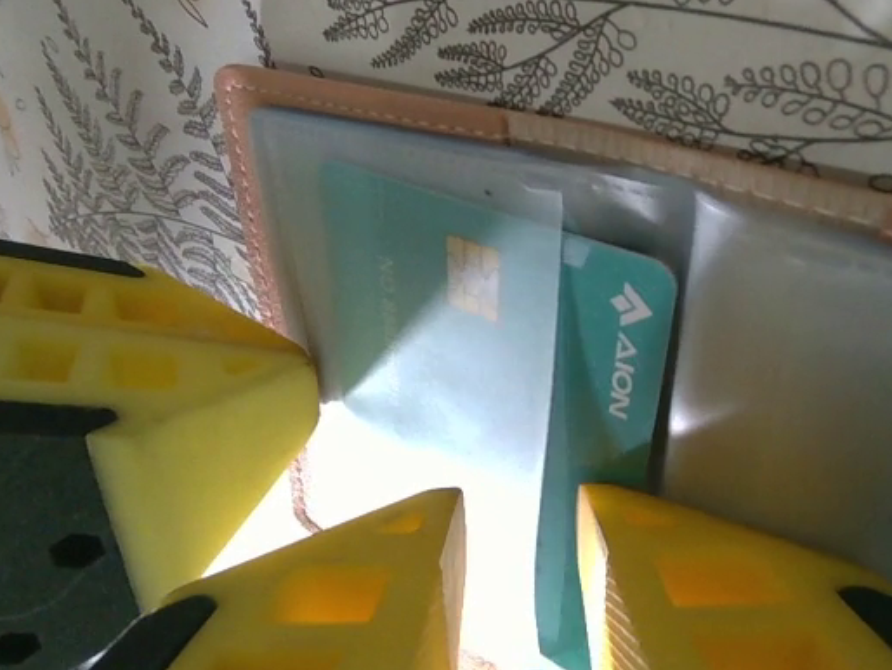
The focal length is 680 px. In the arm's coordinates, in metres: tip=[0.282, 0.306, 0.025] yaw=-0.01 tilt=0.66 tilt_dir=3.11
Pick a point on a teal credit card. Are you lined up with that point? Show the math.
Teal credit card: pixel (613, 365)
Going straight down, the gripper lands at: (545, 497)
Gap right in the picture ≈ 0.009 m
Gap up in the picture ≈ 0.026 m
Picture right, in the arm's axes = (cos(yaw), sin(yaw)) = (cos(-0.01), sin(-0.01)) = (1.000, -0.010)
Picture up, in the arm's axes = (-sin(yaw), cos(yaw)) = (0.010, 1.000)
Move = gap right * picture right + gap up * picture up = 0.009 * (1.000, -0.010) + 0.026 * (0.010, 1.000) = (0.009, 0.026) m
New position = tip + move = (0.282, 0.306) + (0.009, 0.026) = (0.291, 0.332) m
Distance to move = sqrt(0.009^2 + 0.026^2) = 0.028 m
Lined up (within 0.02 m)? 0.028 >= 0.02, so no
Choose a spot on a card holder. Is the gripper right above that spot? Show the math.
Card holder: pixel (877, 434)
Going straight down, the gripper lands at: (545, 497)
Gap right in the picture ≈ 0.038 m
Gap up in the picture ≈ 0.027 m
Picture right, in the arm's axes = (cos(yaw), sin(yaw)) = (cos(-0.01), sin(-0.01)) = (1.000, -0.010)
Picture up, in the arm's axes = (-sin(yaw), cos(yaw)) = (0.010, 1.000)
Move = gap right * picture right + gap up * picture up = 0.038 * (1.000, -0.010) + 0.027 * (0.010, 1.000) = (0.038, 0.027) m
New position = tip + move = (0.282, 0.306) + (0.038, 0.027) = (0.320, 0.333) m
Distance to move = sqrt(0.038^2 + 0.027^2) = 0.047 m
Lined up (within 0.02 m)? 0.047 >= 0.02, so no
